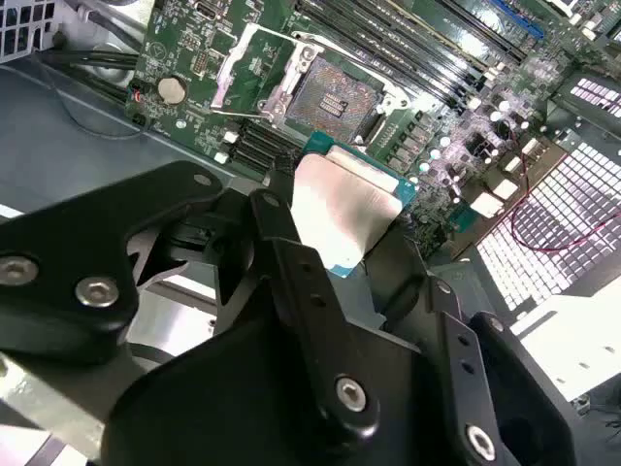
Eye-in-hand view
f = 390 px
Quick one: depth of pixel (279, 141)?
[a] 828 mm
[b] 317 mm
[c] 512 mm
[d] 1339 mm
[b] 317 mm
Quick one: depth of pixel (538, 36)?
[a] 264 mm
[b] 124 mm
[a] 264 mm
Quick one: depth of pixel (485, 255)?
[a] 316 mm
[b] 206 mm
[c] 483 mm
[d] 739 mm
[a] 316 mm
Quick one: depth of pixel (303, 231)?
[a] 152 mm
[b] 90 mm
[a] 152 mm
